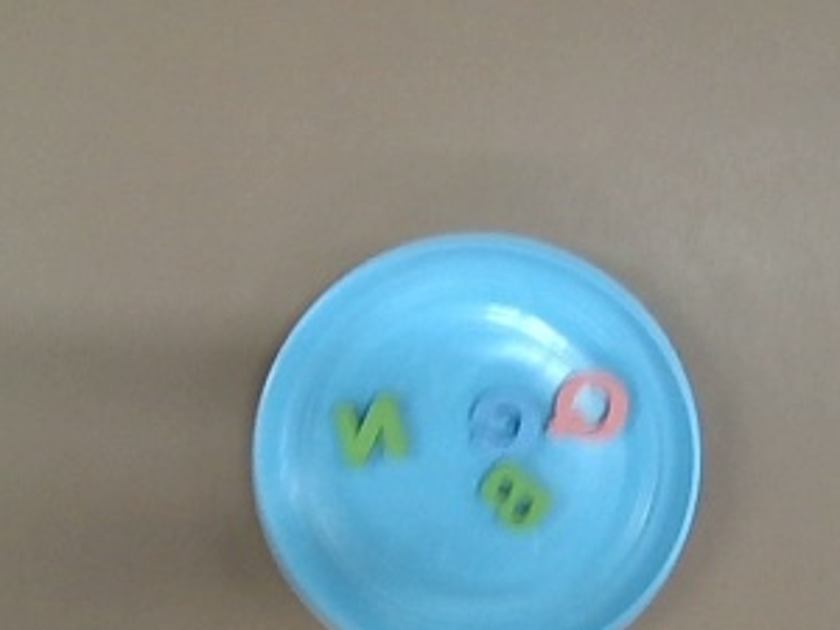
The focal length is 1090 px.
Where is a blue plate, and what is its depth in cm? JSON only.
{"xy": [480, 438], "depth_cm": 49.8}
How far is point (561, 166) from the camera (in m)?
0.489
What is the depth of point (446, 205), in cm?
49.3
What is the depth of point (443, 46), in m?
0.485
